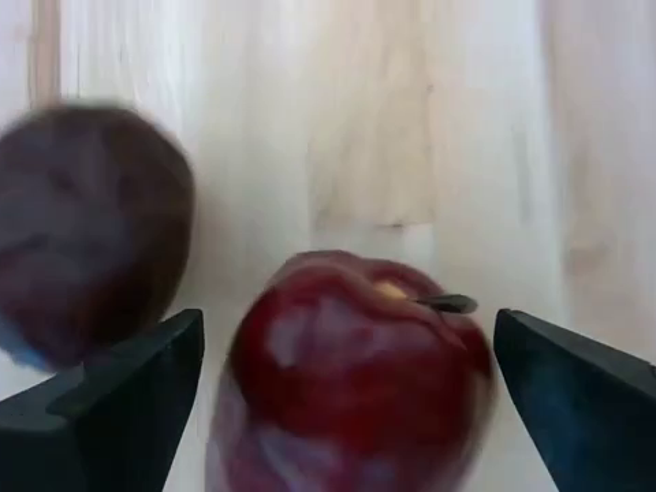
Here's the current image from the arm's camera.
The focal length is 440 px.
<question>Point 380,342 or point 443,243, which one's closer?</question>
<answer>point 380,342</answer>
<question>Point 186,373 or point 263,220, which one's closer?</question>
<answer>point 186,373</answer>
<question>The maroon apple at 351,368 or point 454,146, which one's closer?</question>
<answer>maroon apple at 351,368</answer>
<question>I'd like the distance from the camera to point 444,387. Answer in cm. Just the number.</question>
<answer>9.3</answer>
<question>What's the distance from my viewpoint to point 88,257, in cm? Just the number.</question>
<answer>10.0</answer>
